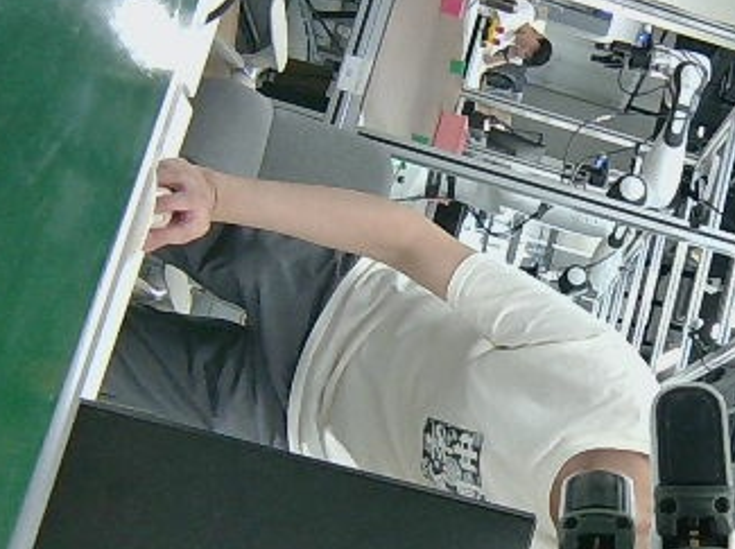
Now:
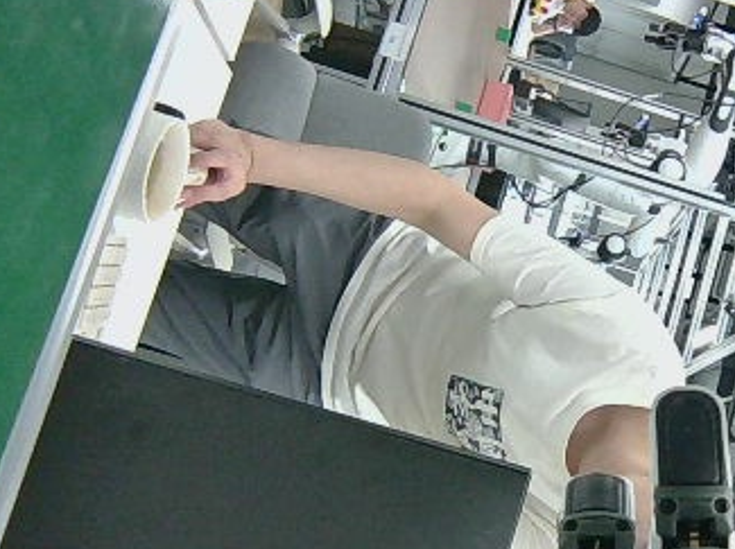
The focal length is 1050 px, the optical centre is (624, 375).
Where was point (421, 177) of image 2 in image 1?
[392, 214]
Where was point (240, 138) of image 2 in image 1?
[204, 177]
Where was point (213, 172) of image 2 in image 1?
[177, 215]
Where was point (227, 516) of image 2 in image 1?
out of view
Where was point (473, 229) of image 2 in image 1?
[450, 267]
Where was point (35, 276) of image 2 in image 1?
[46, 339]
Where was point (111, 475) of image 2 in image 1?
[89, 537]
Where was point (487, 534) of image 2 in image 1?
out of view
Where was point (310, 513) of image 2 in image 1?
out of view
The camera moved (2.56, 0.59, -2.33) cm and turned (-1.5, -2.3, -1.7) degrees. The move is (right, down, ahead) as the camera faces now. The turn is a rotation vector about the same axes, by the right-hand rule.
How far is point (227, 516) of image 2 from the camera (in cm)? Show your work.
Match in image 1: out of view, so can't triangulate
Estimated depth ~ 57.2 cm
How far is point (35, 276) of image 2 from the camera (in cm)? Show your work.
Match in image 1: (46, 339)
Lens distortion: small
Without the rotation = (46, 339) rotated by (1.5, 2.3, 1.7) degrees = (101, 296)
Disparity in x = 101 - 35 = 66 px
Pixels from centre = 101 - 624 = -523 px
Depth = (focal length * move right - pixels from centre * move ahead) / disparity = (1050 * 2.56 - (-523) * (-2.33)) / 66 = (2688 - 1218.59) / 66 = 1469.41 / 66 = 22.3 cm
